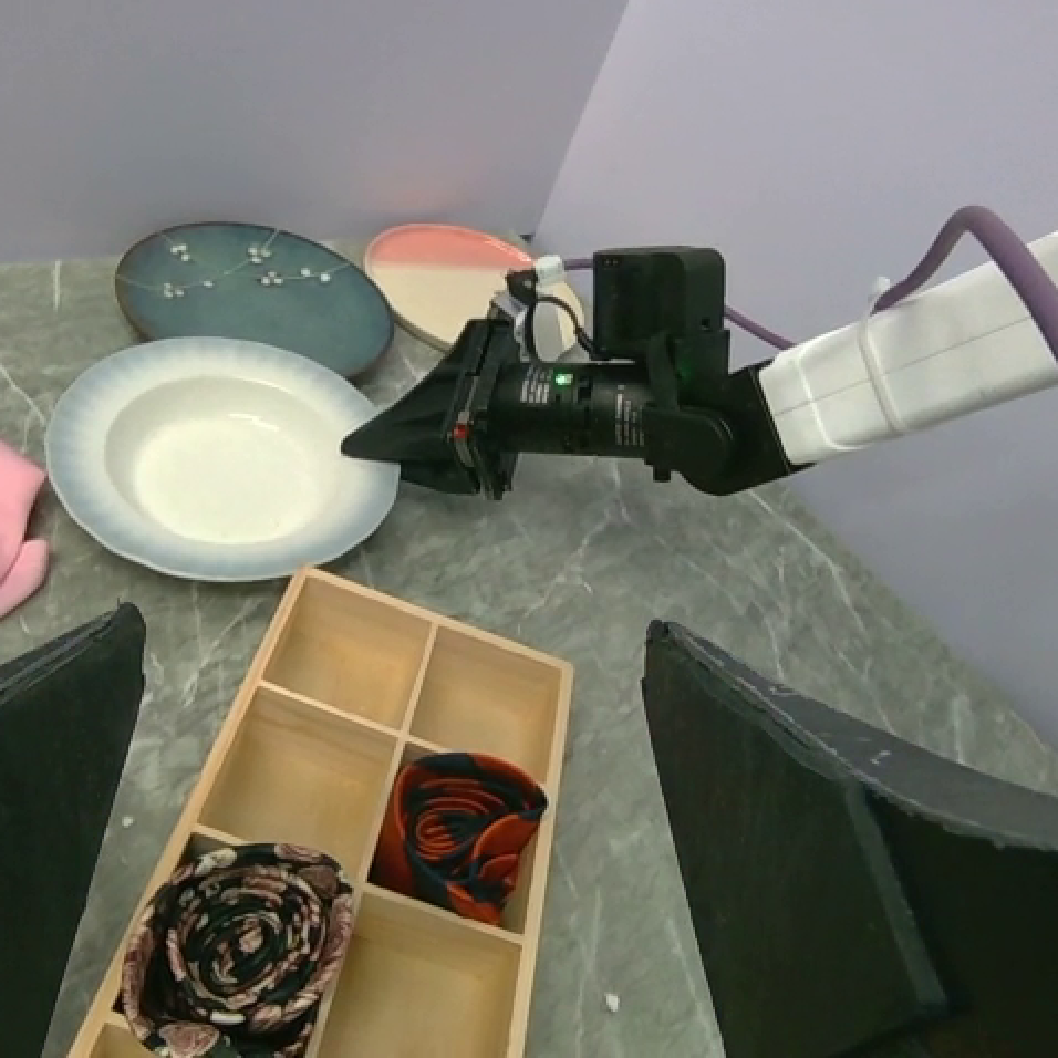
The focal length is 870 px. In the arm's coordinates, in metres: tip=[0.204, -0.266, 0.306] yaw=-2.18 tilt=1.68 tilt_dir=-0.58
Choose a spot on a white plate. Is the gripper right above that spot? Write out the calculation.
White plate: pixel (220, 459)
Going straight down, the gripper lands at: (210, 1022)
Gap right in the image ≈ -0.051 m
Gap up in the image ≈ 0.333 m
Image right, in the arm's axes = (cos(yaw), sin(yaw)) = (cos(-2.18), sin(-2.18)) = (-0.572, -0.820)
Image up, in the arm's axes = (-sin(yaw), cos(yaw)) = (0.820, -0.572)
Move = gap right · image right + gap up · image up = -0.051 · (-0.572, -0.820) + 0.333 · (0.820, -0.572) = (0.302, -0.149) m
New position = tip + move = (0.204, -0.266) + (0.302, -0.149) = (0.506, -0.415) m
Length of the move = √(0.302² + (-0.149)²) = 0.337 m
Lined up (within 0.02 m)? 0.337 ≥ 0.02, so no
